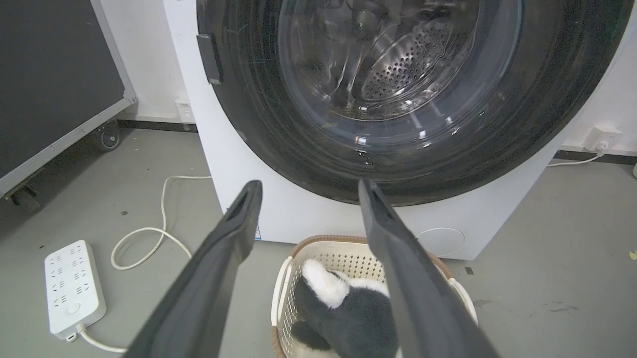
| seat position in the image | Not in the image |
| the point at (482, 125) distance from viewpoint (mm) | 337 |
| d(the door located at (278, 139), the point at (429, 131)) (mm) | 242 |
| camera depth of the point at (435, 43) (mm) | 342 |
